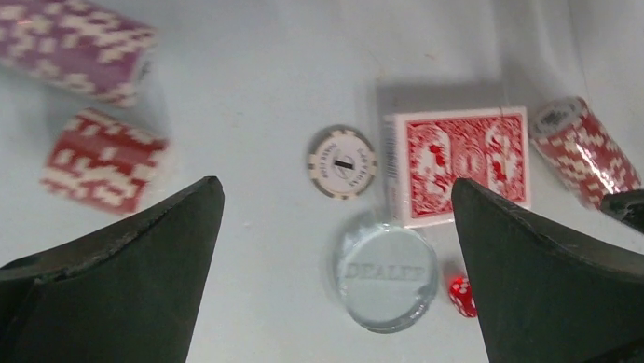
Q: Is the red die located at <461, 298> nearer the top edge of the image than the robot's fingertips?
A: no
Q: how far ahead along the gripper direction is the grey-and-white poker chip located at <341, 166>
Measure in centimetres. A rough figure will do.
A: 5
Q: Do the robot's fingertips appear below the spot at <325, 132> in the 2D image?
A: yes
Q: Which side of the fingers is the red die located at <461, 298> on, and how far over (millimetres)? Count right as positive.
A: 77
